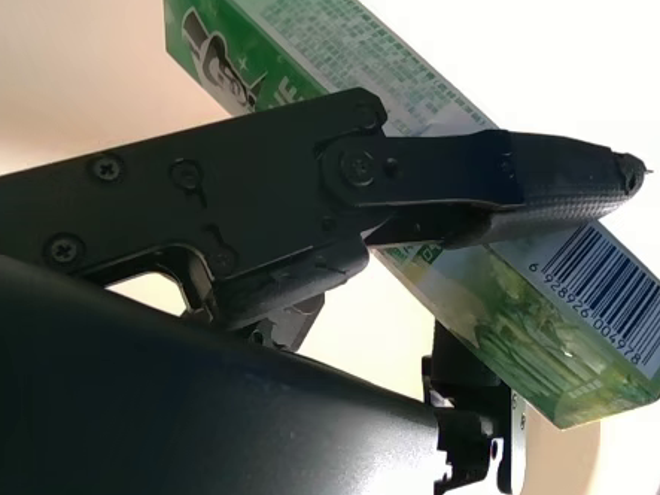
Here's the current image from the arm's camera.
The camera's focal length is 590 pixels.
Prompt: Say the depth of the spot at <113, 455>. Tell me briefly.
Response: Roughly 0.057 m.

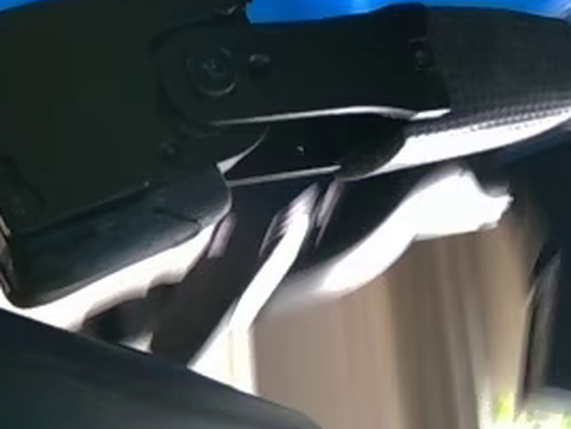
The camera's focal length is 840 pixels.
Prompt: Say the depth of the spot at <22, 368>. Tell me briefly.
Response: Roughly 0.063 m.

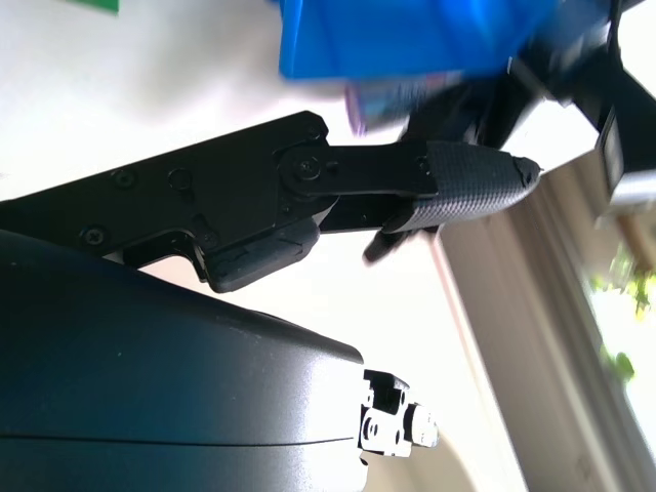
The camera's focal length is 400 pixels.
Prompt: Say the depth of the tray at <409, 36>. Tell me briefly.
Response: Roughly 0.297 m.

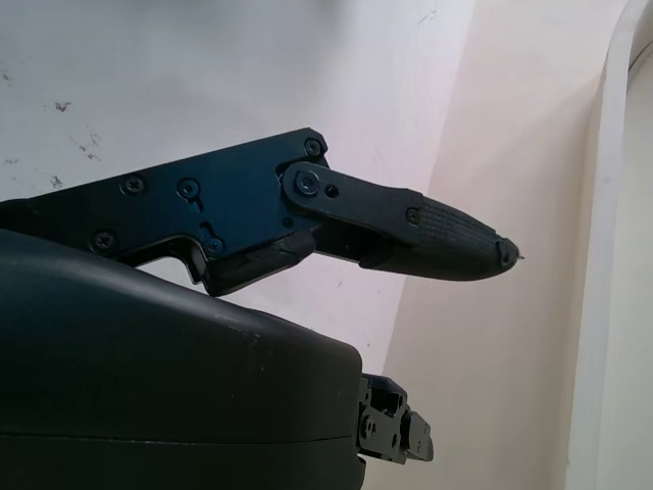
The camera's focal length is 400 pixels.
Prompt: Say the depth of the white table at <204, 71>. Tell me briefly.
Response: Roughly 0.223 m.

